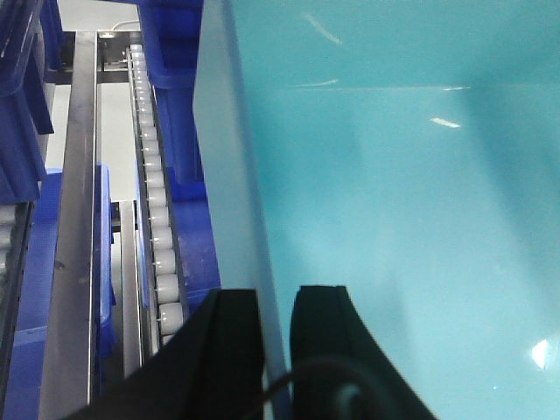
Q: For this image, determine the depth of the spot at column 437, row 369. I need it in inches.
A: 8.3 in.
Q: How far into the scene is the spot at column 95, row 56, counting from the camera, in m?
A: It's roughly 0.770 m from the lens.
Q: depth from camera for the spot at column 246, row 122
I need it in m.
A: Approximately 0.126 m.
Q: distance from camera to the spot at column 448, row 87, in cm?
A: The spot at column 448, row 87 sits about 26.6 cm away.
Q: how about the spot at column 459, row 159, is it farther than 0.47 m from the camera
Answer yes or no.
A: no
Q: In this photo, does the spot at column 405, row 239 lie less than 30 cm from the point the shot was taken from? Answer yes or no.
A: yes
